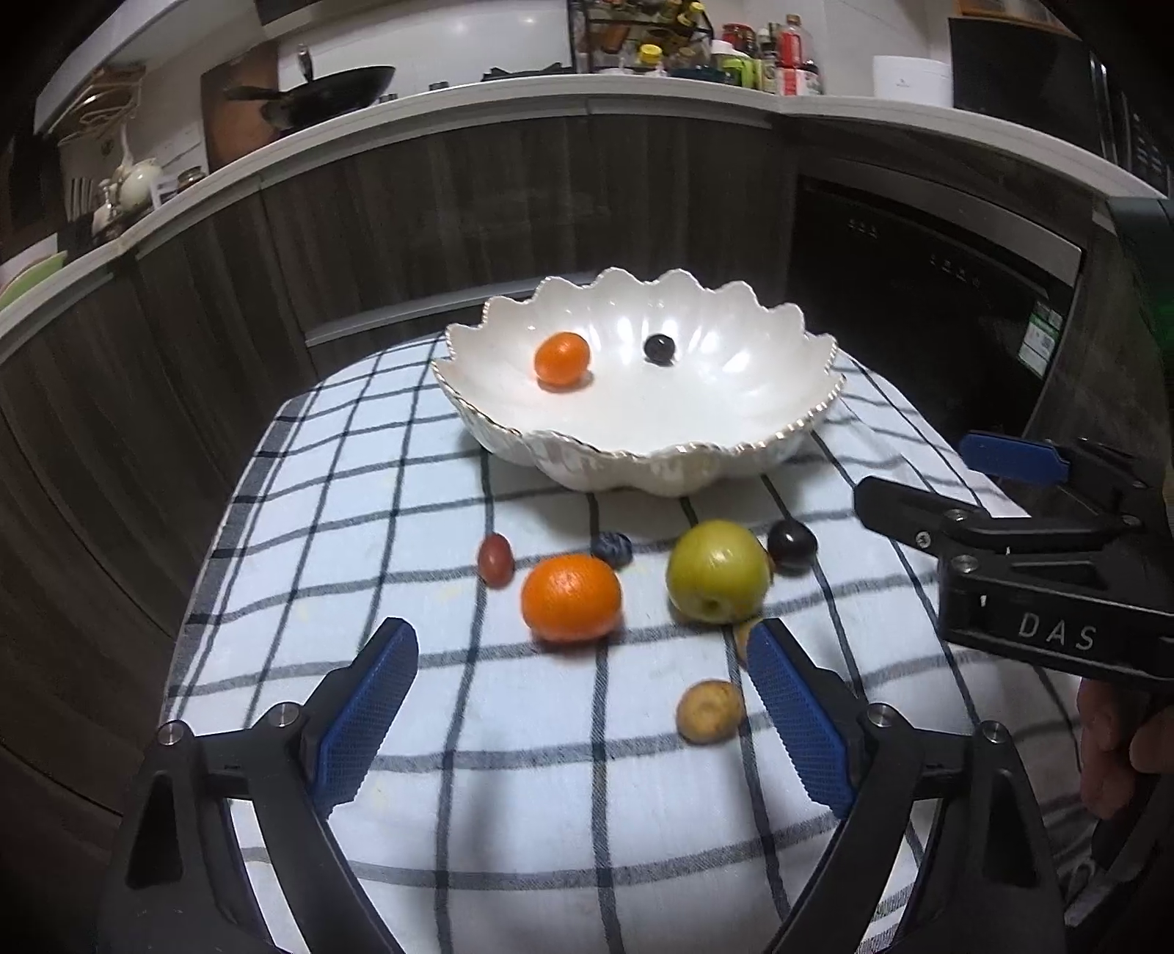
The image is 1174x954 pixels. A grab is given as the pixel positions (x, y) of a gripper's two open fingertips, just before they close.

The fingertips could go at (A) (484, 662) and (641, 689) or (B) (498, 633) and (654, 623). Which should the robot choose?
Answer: B

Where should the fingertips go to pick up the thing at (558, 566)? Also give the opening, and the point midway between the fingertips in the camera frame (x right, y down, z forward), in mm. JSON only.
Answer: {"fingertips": [[504, 602], [650, 621]], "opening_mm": 69, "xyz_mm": [-2, 51, 202]}

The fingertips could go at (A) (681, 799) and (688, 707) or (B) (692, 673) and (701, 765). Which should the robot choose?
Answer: B

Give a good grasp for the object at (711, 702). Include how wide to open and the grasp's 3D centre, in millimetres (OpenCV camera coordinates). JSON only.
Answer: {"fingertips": [[657, 691], [756, 740]], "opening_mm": 47, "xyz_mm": [51, 88, 164]}

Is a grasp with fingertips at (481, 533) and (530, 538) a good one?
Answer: No

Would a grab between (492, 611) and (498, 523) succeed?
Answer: No

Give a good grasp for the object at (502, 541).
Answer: [[461, 563], [532, 561]]

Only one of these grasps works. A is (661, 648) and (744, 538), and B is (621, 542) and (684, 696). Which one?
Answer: A

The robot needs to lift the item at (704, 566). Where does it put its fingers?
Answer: [[667, 531], [790, 644]]

